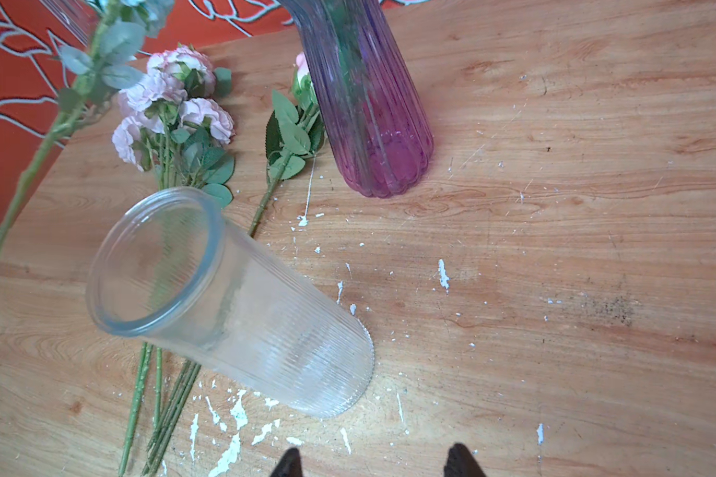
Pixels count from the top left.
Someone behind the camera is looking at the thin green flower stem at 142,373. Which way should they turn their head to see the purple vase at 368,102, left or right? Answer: right
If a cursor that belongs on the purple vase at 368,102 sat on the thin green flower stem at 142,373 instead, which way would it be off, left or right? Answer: left
